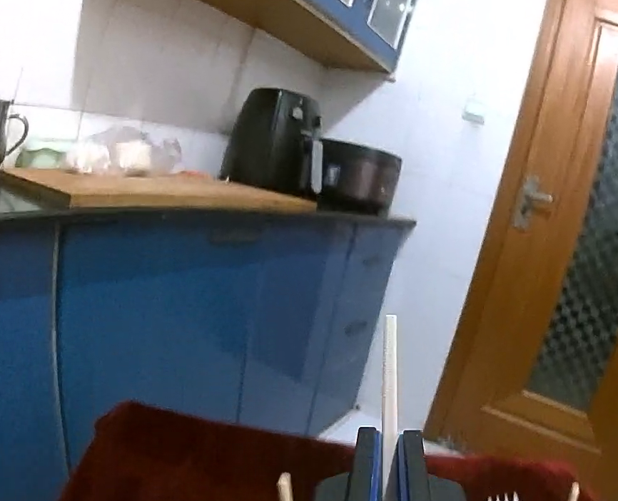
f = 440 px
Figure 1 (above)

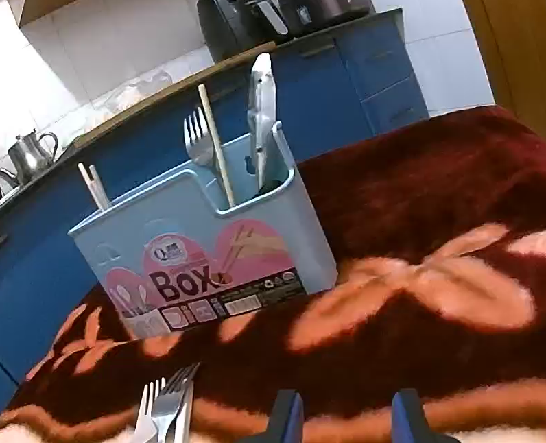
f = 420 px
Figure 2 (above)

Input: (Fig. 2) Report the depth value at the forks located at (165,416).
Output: about 22.1 centimeters
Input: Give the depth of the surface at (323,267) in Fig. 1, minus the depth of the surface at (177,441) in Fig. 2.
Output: 96.7 centimeters
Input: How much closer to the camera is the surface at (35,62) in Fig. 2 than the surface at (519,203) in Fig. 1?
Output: 19.8 centimeters
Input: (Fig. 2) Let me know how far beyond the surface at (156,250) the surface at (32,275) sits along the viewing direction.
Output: about 44.7 centimeters
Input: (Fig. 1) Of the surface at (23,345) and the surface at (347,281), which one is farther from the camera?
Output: the surface at (347,281)
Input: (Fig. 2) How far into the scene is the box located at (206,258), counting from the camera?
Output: about 29.1 centimeters
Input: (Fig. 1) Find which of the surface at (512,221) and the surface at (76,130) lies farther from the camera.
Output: the surface at (512,221)
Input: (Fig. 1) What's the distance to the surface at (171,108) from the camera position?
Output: about 120.0 centimeters
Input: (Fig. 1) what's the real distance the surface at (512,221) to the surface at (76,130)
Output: about 134.1 centimeters
